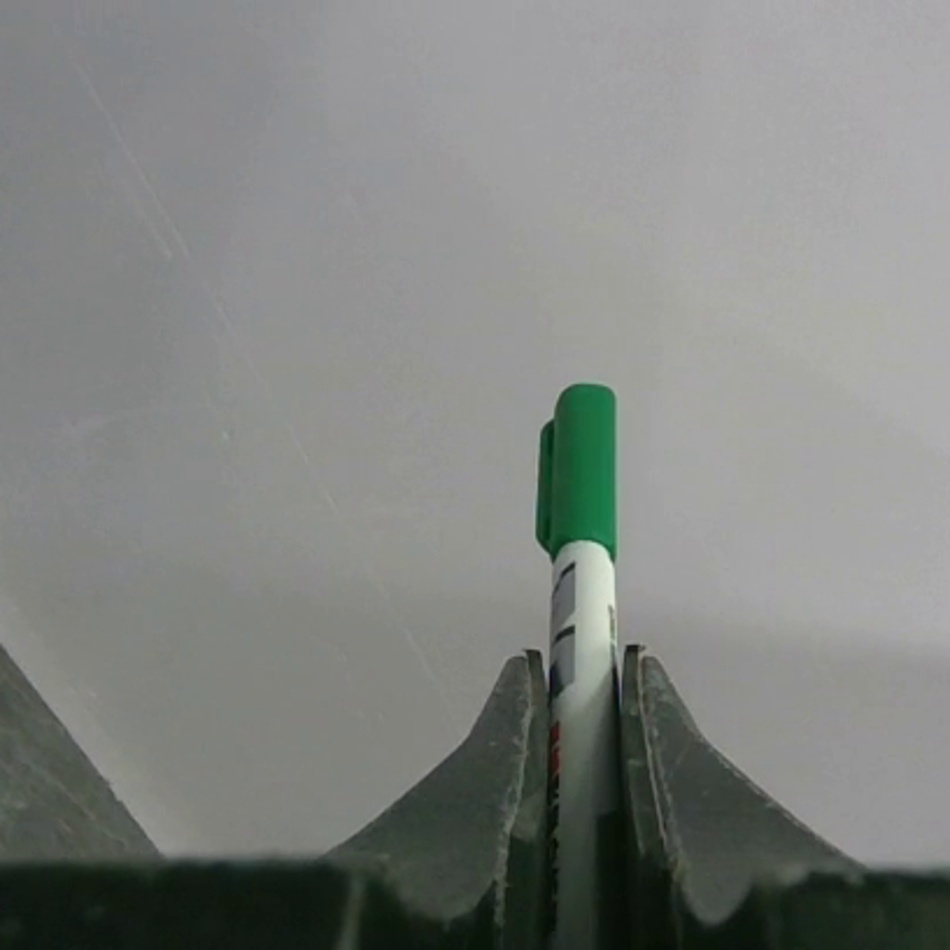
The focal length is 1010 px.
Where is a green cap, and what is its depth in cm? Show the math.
Location: (576, 441)
Endpoints: (539, 471), (613, 471)
Apparent span = 613 - 539 = 74 px
Actual span: about 1.3 cm
Distance from the camera = focal length * actual span / apparent span = 1010 * 1.3 / 74 = 17.7 cm
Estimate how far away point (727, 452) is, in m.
0.714
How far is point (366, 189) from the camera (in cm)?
63.0
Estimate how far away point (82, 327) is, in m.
0.636
